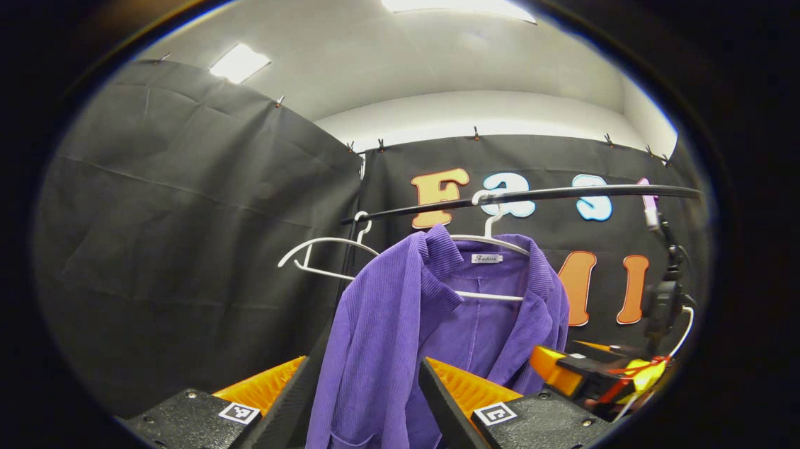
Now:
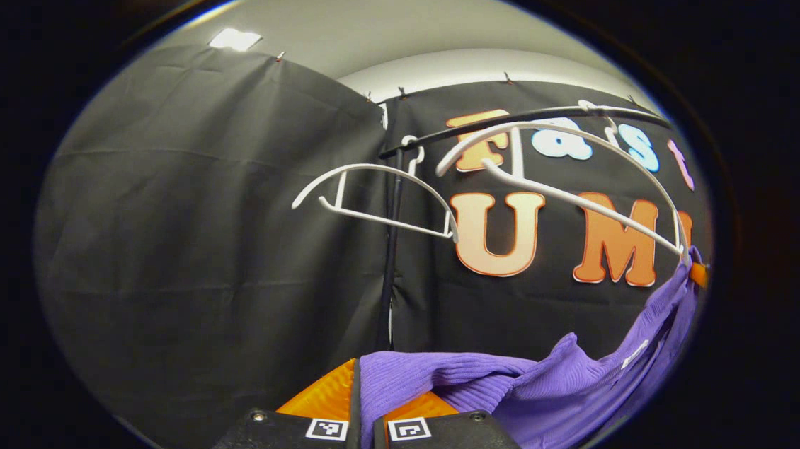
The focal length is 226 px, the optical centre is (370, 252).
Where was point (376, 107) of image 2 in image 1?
[356, 158]
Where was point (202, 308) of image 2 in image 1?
[200, 320]
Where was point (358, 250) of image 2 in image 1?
[325, 289]
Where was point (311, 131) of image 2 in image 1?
[297, 183]
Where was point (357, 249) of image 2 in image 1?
[324, 288]
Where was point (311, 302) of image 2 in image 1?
[282, 324]
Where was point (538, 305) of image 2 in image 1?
hidden
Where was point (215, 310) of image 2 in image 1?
[209, 322]
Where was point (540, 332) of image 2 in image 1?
hidden
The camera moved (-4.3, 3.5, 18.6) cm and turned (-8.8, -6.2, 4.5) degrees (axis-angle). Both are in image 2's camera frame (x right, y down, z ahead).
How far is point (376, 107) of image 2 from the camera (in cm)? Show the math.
In image 1: (356, 158)
Lens distortion: too large to triangulate
Estimated depth ≈ 89.8 cm
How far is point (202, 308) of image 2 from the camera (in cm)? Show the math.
In image 1: (200, 320)
Lens distortion: too large to triangulate
Estimated depth ≈ 41.8 cm
